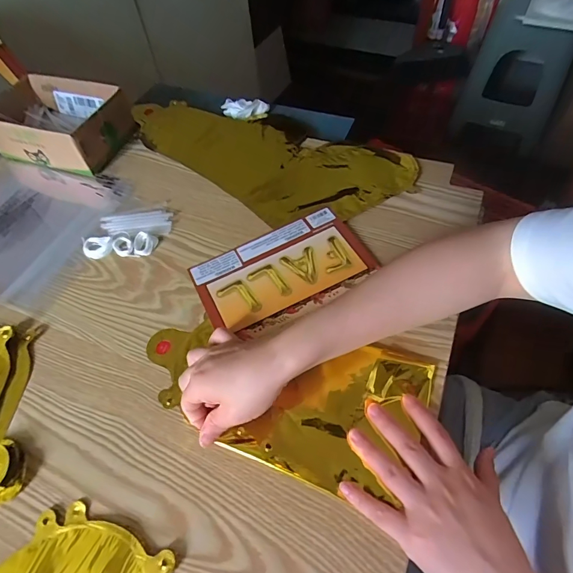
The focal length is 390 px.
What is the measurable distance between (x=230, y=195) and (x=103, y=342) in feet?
0.802

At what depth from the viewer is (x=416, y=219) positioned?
1.587ft

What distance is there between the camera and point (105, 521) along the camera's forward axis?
1.044 feet

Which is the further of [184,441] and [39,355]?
[39,355]

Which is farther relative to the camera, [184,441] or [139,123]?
[139,123]

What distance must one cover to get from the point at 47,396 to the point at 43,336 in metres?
0.073

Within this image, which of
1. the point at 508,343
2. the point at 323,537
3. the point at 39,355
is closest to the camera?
the point at 323,537

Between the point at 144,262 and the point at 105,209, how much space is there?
0.126m

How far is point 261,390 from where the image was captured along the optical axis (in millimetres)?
304

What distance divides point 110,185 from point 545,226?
533 mm

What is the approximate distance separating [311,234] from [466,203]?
204 millimetres

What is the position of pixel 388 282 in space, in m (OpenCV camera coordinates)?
(0.084, -0.004, 0.320)

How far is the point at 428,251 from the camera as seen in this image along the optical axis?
1.089 feet

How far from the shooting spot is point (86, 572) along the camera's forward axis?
0.300m

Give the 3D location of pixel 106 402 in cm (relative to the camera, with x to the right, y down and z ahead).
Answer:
(-17.3, 11.1, 37.6)

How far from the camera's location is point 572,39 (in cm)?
152.8

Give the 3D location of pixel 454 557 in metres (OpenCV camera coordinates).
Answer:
(0.115, 0.185, 0.272)

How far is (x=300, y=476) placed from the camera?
0.325 meters

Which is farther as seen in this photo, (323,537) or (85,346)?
(85,346)

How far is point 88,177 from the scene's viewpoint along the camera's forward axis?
0.571 m

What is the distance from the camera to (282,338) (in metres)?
0.313

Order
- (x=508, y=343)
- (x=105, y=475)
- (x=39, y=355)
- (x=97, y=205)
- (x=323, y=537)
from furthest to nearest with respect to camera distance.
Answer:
(x=508, y=343), (x=97, y=205), (x=39, y=355), (x=105, y=475), (x=323, y=537)

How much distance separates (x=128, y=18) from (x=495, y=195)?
101.7 cm
